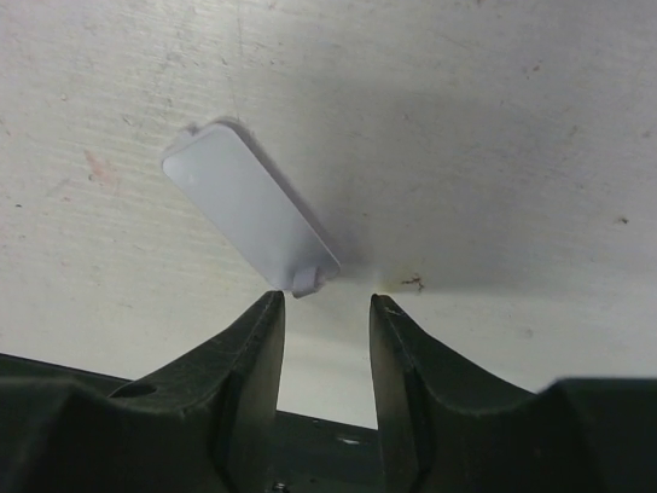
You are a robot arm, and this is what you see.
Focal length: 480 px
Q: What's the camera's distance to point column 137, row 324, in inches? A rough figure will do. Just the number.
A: 8
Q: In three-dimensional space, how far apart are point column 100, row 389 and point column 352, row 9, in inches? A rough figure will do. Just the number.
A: 8
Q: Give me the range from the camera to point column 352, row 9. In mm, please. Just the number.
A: 97
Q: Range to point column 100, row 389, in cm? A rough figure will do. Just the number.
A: 23
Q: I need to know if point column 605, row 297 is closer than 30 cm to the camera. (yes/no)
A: yes
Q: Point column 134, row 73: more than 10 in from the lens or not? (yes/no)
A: no
